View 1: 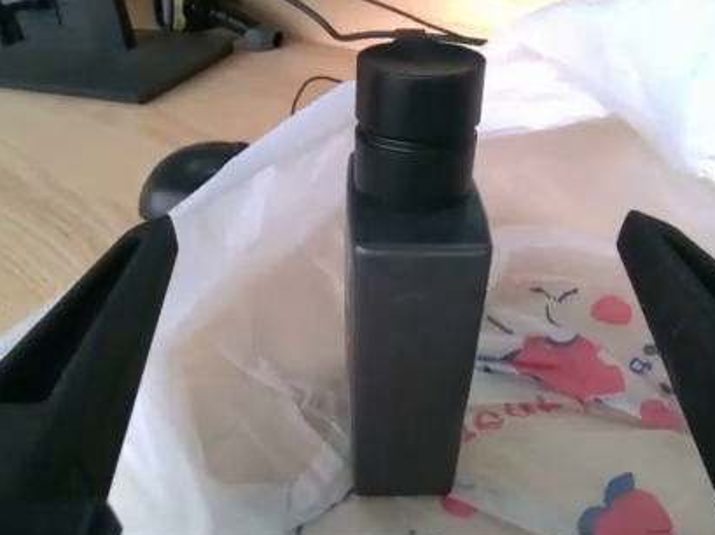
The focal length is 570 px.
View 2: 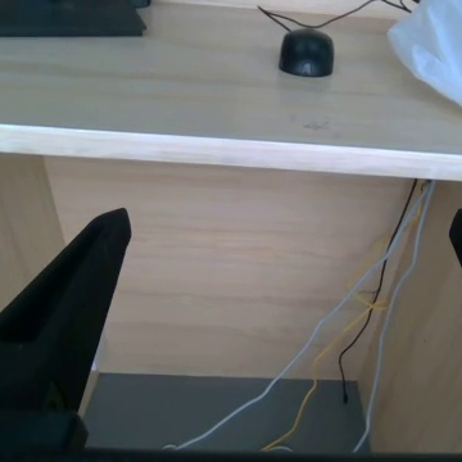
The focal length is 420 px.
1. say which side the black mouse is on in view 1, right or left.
left
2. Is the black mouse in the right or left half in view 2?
right
